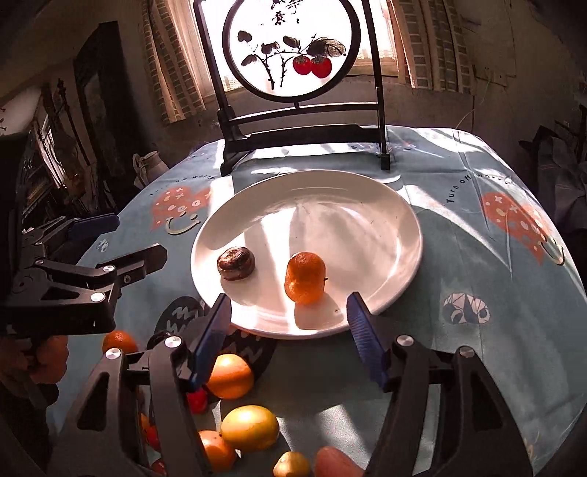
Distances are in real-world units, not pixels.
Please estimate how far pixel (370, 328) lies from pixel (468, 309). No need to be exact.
about 138 mm
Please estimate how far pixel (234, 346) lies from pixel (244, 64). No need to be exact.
about 522 mm
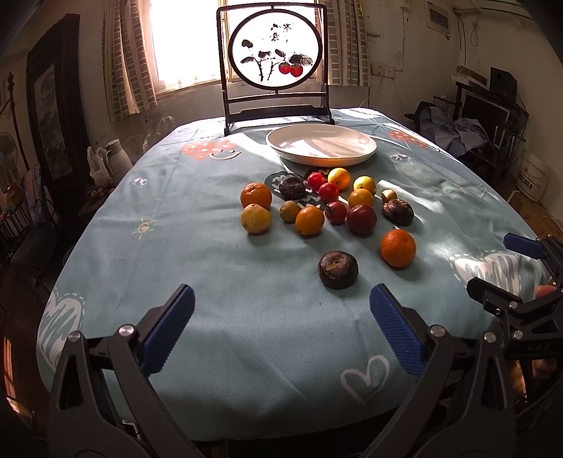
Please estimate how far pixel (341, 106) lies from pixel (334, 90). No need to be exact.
about 118 mm
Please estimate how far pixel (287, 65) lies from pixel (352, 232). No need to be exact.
about 599 mm
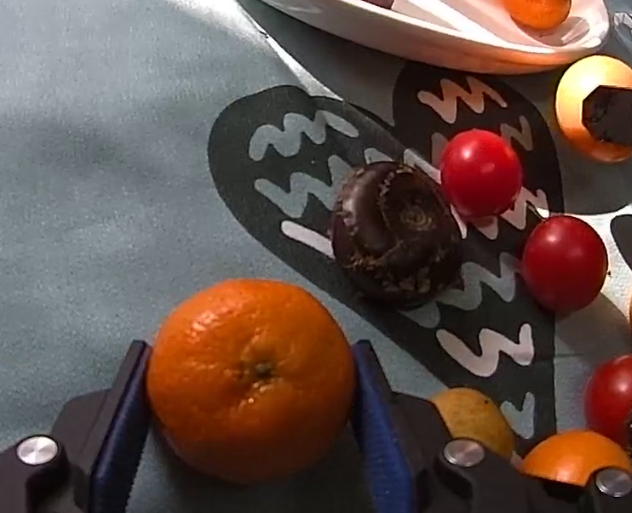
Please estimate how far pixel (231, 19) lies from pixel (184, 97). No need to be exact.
about 54 mm
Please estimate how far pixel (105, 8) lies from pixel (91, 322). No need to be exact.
about 144 mm
